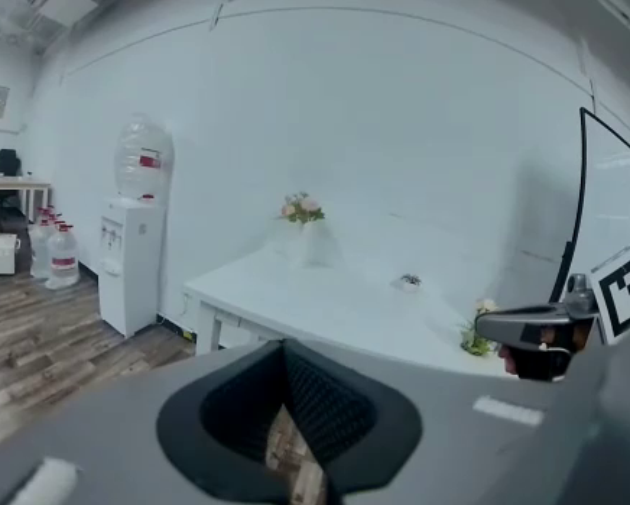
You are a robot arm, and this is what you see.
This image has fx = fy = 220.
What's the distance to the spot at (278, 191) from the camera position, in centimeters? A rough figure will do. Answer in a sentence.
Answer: The depth of the spot at (278, 191) is 103 cm.
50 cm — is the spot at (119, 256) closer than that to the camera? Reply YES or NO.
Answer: NO
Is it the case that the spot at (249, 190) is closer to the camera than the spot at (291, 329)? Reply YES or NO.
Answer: NO
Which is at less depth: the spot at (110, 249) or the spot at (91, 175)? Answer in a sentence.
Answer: Between the spot at (91, 175) and the spot at (110, 249), the nearer to the camera turns out to be the spot at (110, 249).
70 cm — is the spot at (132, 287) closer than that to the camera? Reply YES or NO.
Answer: NO
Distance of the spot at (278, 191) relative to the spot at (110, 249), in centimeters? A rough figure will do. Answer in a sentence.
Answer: Taking depth into account, the spot at (110, 249) and the spot at (278, 191) are 104 cm apart.
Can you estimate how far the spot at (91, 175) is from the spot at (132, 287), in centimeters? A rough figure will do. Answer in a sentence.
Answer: In the real scene, the spot at (132, 287) and the spot at (91, 175) are separated by 118 cm, point to point.
